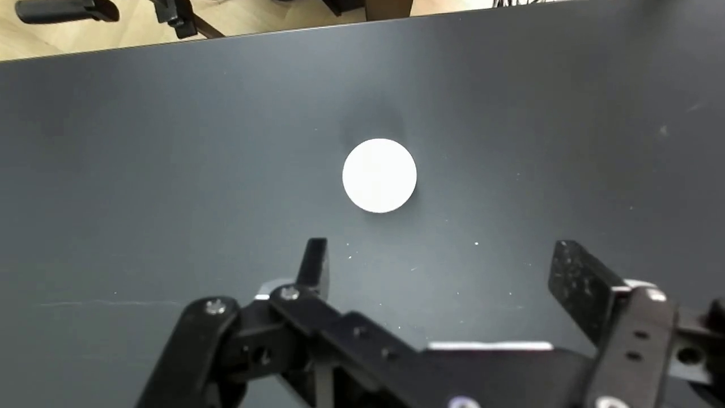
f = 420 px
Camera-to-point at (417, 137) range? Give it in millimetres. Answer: 383
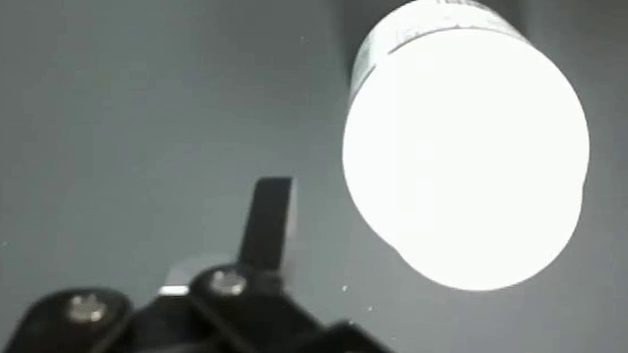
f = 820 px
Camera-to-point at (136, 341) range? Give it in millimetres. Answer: 114
